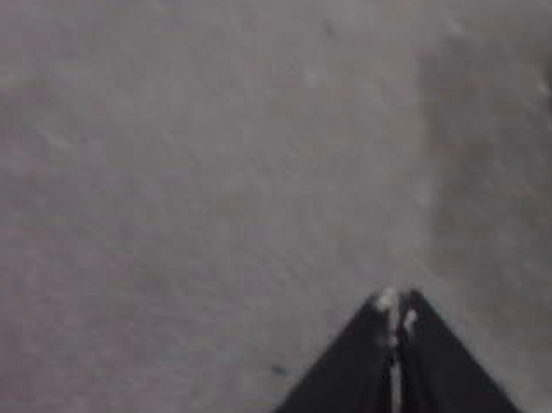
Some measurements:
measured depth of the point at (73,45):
17 in.
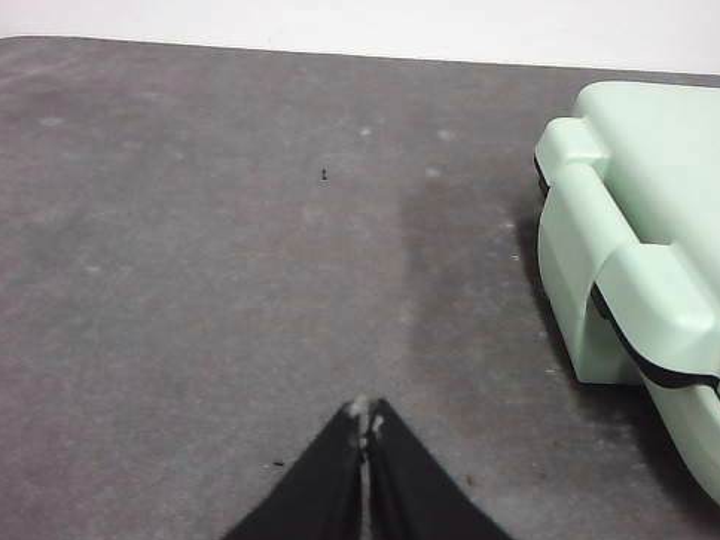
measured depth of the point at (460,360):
12 in.
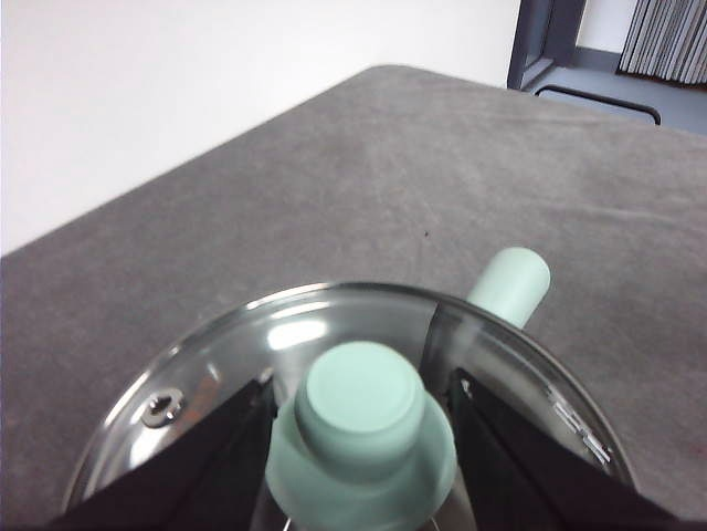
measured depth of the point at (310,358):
8 in.
